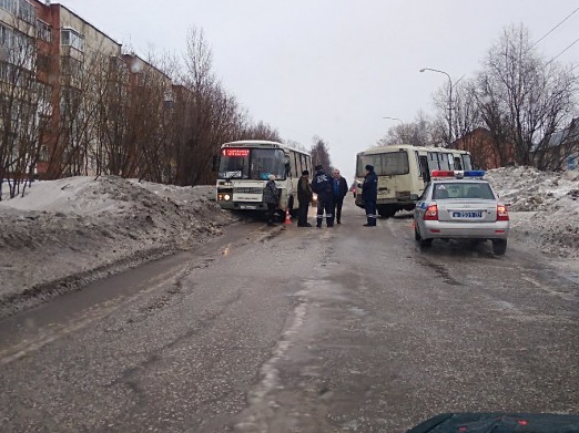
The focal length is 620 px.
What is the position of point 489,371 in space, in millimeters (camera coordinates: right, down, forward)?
(1524, 1181, 4771)

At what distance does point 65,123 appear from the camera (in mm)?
17822

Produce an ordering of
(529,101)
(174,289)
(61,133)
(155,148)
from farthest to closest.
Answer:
(529,101)
(155,148)
(61,133)
(174,289)

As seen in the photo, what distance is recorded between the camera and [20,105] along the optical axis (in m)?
15.2

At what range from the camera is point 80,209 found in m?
14.0

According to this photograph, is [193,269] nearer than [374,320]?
No

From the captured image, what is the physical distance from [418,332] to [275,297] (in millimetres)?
2241

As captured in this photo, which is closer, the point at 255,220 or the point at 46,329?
the point at 46,329

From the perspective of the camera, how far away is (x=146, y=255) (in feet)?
38.1

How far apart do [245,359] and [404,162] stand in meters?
22.1

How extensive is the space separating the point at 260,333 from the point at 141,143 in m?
19.7

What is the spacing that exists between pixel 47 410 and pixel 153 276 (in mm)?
5523

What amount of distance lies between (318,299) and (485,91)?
159 feet

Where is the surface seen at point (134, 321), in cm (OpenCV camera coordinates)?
(-158, 107, 638)

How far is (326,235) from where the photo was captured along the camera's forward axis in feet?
55.6

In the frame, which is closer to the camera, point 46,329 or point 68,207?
point 46,329

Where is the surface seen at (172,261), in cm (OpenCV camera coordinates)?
(-209, 81, 1112)

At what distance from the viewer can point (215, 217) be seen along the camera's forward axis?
2181 centimetres

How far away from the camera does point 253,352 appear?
5237 millimetres

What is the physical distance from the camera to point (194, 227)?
1672cm

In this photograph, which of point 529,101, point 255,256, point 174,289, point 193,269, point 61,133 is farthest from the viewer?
point 529,101

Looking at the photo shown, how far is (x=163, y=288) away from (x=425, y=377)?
15.0 feet

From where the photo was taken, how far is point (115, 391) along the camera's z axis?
4.28 metres
